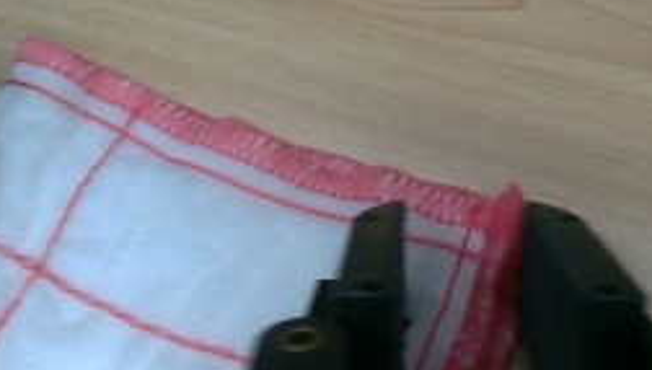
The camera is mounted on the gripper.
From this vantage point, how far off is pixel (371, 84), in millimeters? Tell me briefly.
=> Pixel (371, 84) is at a depth of 143 millimeters.
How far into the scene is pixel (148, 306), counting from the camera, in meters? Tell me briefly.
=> In this image, the depth of pixel (148, 306) is roughly 0.104 meters.
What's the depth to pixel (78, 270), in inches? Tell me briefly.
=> From where the picture was taken, pixel (78, 270) is about 4.3 inches away.
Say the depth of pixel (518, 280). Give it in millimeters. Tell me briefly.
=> Seen from the camera, pixel (518, 280) lies at a depth of 90 millimeters.
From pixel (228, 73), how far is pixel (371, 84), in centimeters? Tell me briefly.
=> Between pixel (228, 73) and pixel (371, 84), the distance is 3.9 centimeters.
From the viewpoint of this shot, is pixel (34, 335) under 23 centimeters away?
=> Yep.
